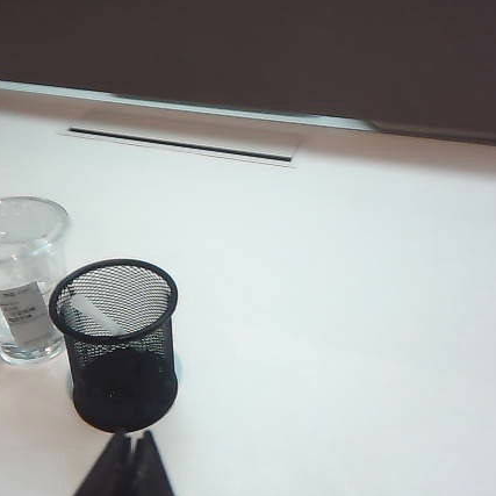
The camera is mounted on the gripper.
Q: What depth would a depth sensor at the camera report for the cup at pixel [4, 243]? [cm] A rough figure will do. Don't use digits.
A: Thirty-nine centimetres.
Q: left or right of the jaws: the cup at pixel [4, 243]
A: Left.
